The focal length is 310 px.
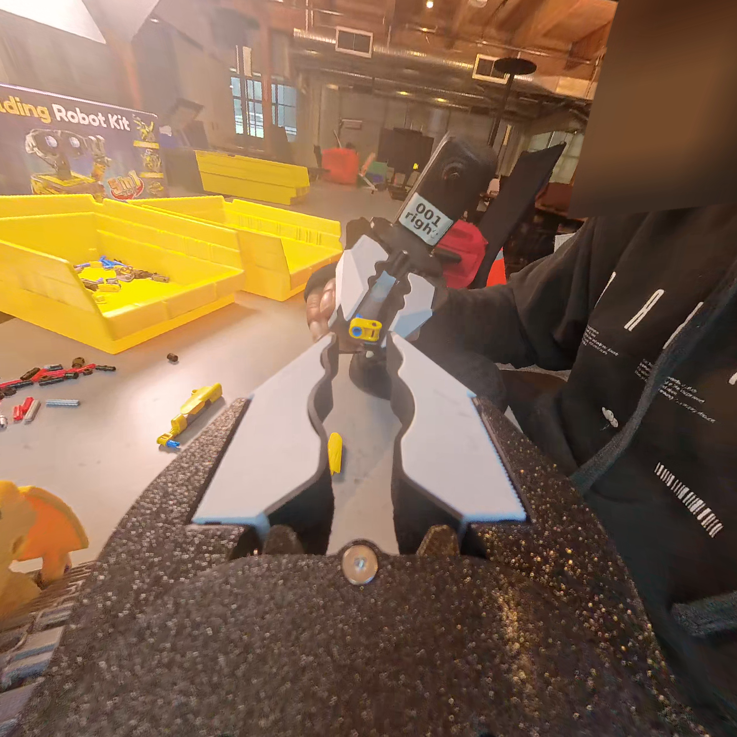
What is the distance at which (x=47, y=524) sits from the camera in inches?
4.93

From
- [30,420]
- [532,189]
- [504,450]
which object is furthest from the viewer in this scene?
[532,189]

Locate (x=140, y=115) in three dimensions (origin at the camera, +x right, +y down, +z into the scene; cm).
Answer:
(-39.2, -43.4, 53.1)

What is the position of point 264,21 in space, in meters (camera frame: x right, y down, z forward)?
(-1.459, -4.855, 4.328)

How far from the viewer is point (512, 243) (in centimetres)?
319.5

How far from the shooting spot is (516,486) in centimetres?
6.9

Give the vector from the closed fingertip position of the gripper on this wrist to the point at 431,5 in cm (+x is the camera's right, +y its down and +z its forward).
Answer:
(90.7, -519.3, 428.9)

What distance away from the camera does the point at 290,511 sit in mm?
66

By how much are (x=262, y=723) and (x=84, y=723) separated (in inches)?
0.85

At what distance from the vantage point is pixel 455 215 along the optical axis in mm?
250

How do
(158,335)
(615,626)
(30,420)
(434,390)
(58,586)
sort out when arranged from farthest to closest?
1. (158,335)
2. (30,420)
3. (58,586)
4. (434,390)
5. (615,626)

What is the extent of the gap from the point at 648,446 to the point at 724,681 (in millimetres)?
115

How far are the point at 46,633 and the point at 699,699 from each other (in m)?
0.273

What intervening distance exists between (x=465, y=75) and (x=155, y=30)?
6.167 metres

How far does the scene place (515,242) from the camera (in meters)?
3.182

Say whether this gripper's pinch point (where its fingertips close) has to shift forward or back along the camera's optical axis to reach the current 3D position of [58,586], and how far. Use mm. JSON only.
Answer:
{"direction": "back", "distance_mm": 31}

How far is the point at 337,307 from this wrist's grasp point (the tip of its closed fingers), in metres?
0.031

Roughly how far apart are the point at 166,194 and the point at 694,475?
2.767ft

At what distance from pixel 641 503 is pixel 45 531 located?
0.315m

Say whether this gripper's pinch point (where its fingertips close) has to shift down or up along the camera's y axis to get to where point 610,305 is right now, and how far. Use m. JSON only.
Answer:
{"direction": "up", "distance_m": 0.040}

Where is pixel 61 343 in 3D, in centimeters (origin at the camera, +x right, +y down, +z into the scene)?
(-33.0, -2.7, 33.2)

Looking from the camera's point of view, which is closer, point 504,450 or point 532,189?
point 504,450

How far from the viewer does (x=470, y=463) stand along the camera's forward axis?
75 mm

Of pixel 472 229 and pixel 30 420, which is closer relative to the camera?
pixel 30 420

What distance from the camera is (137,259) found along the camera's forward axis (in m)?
0.504

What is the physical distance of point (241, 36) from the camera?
393.7cm

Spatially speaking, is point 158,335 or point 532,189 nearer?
point 158,335
